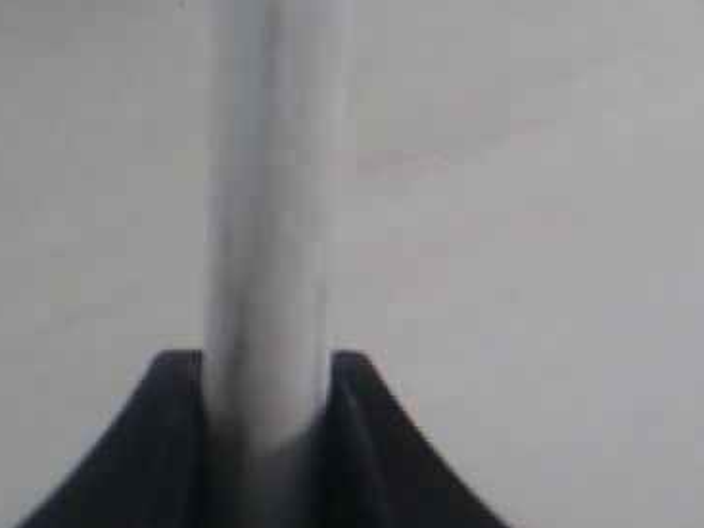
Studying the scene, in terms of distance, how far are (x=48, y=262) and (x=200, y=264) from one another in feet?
0.13

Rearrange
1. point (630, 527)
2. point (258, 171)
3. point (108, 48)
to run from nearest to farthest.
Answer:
point (258, 171)
point (108, 48)
point (630, 527)

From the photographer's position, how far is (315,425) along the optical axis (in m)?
0.09

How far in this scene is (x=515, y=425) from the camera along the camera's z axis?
0.26 metres

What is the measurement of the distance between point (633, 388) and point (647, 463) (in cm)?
2.0

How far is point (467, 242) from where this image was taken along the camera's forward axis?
25.2 centimetres

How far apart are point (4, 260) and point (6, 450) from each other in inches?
1.90

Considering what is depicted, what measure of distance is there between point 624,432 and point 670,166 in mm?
71

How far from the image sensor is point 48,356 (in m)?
0.24

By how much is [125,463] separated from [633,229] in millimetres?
195

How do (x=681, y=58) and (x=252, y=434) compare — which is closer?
(x=252, y=434)

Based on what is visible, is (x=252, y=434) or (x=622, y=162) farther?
(x=622, y=162)

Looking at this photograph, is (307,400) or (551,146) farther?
(551,146)

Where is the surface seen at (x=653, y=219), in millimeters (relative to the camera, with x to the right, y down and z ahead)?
(78, -12, 257)

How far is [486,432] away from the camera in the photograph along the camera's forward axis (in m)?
0.26

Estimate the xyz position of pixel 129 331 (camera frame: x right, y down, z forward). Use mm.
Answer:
(-57, 17, 242)

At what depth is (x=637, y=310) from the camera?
0.26m

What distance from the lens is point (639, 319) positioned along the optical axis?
259mm

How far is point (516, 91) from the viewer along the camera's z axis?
0.820 ft

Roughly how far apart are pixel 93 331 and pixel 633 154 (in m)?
0.15

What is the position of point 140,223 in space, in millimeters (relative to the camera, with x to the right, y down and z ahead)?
(-54, -10, 240)

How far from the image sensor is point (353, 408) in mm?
101

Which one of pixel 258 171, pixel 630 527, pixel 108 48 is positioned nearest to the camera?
pixel 258 171
